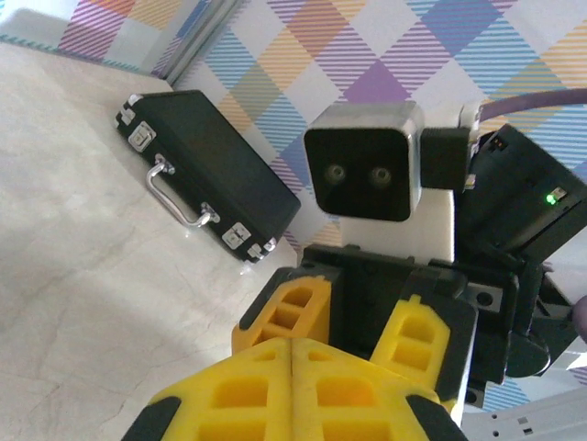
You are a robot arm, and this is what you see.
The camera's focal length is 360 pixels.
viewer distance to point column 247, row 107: 29.9 inches.
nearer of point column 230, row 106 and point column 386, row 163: Point column 386, row 163.
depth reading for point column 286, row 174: 29.8 inches.
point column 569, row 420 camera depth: 14.0 inches.
